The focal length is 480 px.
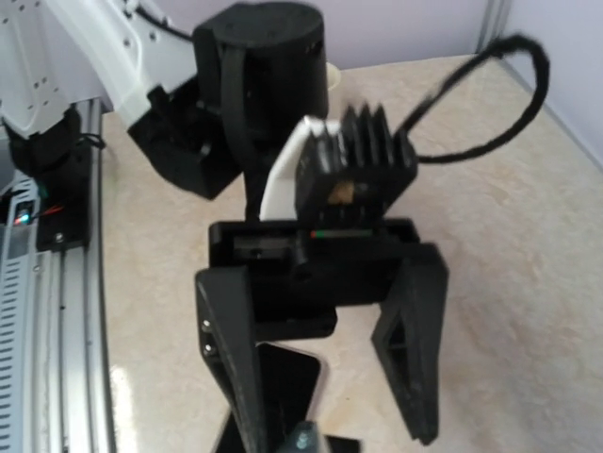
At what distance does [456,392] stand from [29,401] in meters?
0.43

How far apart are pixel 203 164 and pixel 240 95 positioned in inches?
2.77

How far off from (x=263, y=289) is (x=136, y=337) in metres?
0.32

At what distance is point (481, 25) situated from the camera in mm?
867

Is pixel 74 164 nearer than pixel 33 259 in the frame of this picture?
No

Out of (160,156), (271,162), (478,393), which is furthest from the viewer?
(478,393)

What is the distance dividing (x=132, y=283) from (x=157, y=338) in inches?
3.11

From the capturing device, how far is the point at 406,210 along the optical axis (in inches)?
23.47

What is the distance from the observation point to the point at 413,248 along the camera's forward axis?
218 millimetres

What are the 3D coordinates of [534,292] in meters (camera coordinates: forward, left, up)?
(0.517, -0.273, -0.075)

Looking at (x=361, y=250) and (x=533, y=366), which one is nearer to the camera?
(x=361, y=250)

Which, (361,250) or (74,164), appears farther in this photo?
(74,164)

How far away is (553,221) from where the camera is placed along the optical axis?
584mm

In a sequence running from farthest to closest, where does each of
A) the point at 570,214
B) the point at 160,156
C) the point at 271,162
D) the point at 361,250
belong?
the point at 570,214, the point at 160,156, the point at 271,162, the point at 361,250

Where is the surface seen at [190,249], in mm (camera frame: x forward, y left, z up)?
(558, 125, -27)

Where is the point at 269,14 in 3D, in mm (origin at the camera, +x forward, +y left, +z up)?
(238, 14, 110)

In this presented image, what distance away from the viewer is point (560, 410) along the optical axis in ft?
1.40

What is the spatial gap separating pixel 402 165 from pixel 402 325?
9.5 cm

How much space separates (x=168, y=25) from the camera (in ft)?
0.98

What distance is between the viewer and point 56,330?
0.48 metres

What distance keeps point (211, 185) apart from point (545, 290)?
416mm

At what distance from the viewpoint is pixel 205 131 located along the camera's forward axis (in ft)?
0.94

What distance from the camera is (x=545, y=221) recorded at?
0.58 metres
